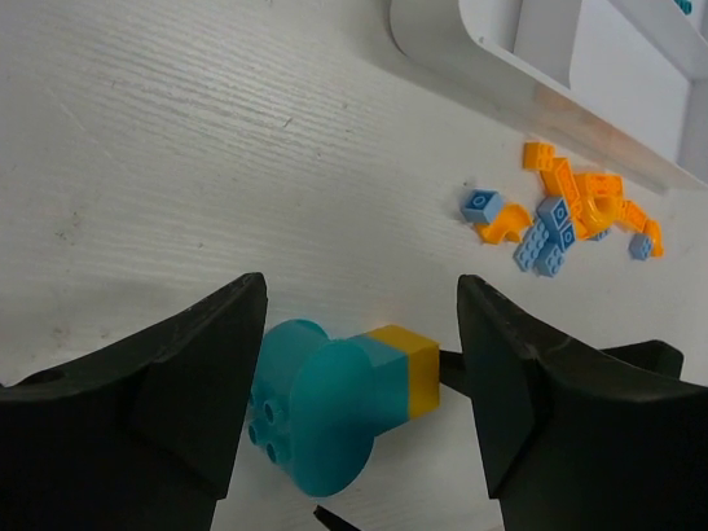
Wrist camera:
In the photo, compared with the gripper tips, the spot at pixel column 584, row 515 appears lower.
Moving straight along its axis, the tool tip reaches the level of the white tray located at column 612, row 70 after 22.7 centimeters.
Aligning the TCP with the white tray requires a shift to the right.
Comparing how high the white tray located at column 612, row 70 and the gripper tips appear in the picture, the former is higher.
